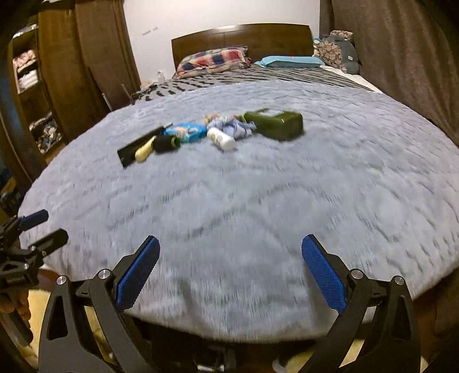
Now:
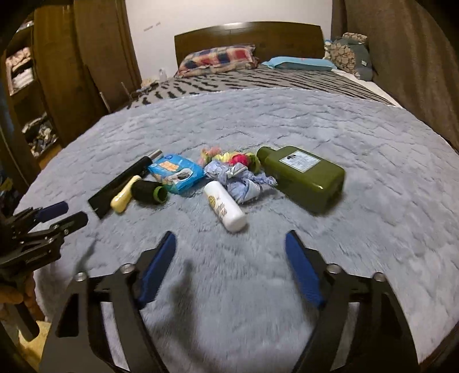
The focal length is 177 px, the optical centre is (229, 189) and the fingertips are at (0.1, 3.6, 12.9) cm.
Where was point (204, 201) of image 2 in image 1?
[208, 142]
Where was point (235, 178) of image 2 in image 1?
[228, 124]
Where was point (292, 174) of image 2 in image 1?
[264, 118]
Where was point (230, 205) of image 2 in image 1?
[225, 135]
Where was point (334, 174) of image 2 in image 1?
[292, 116]
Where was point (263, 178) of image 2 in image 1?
[247, 124]
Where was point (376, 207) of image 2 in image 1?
[332, 139]
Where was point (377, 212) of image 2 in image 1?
[333, 141]
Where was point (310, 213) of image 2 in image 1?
[279, 141]
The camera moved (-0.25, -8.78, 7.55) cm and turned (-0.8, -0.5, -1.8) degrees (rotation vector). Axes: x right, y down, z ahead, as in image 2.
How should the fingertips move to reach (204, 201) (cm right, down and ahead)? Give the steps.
Match in image 1: (208, 142)
Lens distortion: small
Without the rotation = (208, 142) rotated by (0.8, 0.5, 1.8) degrees = (211, 139)
Disparity in y = 139 - 201 = -62 px
Pixels from centre = 139 - 189 = -50 px
Depth = (focal length * move down - pixels from centre * move ahead) / disparity = (177 * (-8.78) - (-50) * 7.55) / (-62) = (-1554.06 - (-377.5)) / (-62) = -1176.56 / (-62) = 19.0 cm
Right of the camera = (x - centre x) * depth / focal length = (204 - 229) * 19.0 / 177 = -2.7 cm
Down from the camera = (y - centre y) * depth / focal length = (201 - 189) * 19.0 / 177 = 1.3 cm
From the fingertips = (right, down, depth) - fingertips = (-2.7, 1.3, 19.0) - (0.1, 3.6, 12.9) = (-2.8, -2.3, 6.1) cm
Would closing now pinch that exact spot? no
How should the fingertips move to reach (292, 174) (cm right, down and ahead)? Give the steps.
Match in image 1: (264, 118)
Lens distortion: too large to triangulate
Depth by eye ≈ 15.6 cm
Right of the camera ≈ 5.8 cm
Down from the camera ≈ -1.4 cm
From the fingertips = (right, down, depth) - fingertips = (5.8, -1.4, 15.6) - (0.1, 3.6, 12.9) = (5.7, -5.0, 2.7) cm
Would closing now pinch that exact spot? no
